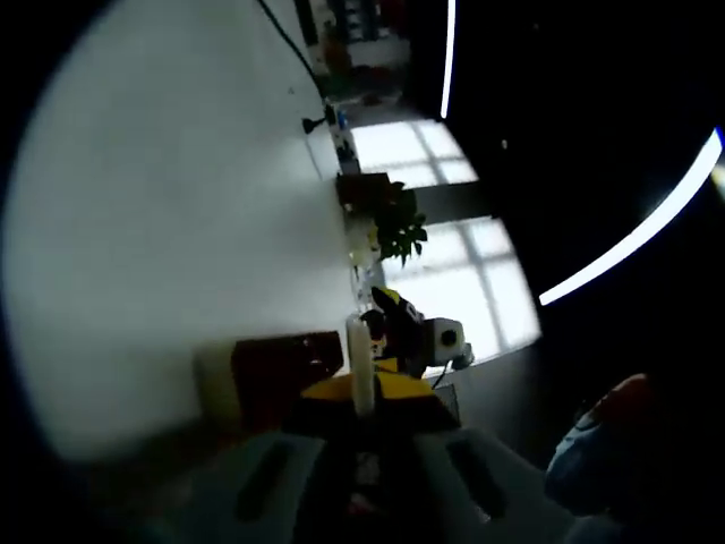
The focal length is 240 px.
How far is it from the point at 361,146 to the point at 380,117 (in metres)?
0.941

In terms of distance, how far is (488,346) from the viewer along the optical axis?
2366 mm

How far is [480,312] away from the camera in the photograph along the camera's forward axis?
2.515 metres

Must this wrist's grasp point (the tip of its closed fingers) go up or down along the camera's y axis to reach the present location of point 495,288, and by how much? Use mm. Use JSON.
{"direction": "down", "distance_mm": 174}

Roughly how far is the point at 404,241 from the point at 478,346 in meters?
1.976

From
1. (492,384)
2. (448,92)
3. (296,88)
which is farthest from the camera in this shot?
(448,92)

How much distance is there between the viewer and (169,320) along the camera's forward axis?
116 millimetres

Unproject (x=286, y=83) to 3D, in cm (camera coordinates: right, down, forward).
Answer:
(-23.3, -52.0, 47.9)

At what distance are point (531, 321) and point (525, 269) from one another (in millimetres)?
689

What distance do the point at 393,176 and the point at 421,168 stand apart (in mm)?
477

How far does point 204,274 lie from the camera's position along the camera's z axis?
6.55 inches

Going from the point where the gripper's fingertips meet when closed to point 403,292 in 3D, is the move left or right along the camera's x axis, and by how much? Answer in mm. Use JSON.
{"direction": "right", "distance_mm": 393}

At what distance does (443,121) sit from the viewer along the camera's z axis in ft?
12.218

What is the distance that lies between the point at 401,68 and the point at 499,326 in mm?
5075

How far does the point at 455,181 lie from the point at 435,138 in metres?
1.050

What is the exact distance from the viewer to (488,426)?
2010 millimetres

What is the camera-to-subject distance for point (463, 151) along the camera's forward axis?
342.6 centimetres

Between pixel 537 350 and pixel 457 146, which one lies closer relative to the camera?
pixel 537 350

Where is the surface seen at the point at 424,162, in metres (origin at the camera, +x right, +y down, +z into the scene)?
(0.855, -1.680, 3.386)

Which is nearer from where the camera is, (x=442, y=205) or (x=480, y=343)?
(x=480, y=343)

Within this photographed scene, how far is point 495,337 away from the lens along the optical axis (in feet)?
7.839

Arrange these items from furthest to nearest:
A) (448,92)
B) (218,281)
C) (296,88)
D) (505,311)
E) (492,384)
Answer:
(448,92) → (505,311) → (492,384) → (296,88) → (218,281)

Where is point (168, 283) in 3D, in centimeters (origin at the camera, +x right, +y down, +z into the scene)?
(-14.1, 1.0, 12.2)

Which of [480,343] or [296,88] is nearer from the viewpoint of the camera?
[296,88]

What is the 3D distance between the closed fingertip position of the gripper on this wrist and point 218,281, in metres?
0.154

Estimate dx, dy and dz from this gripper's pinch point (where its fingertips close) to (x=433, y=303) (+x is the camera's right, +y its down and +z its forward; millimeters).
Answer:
(725, 326, 2488)

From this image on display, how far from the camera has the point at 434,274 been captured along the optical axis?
8.963 ft
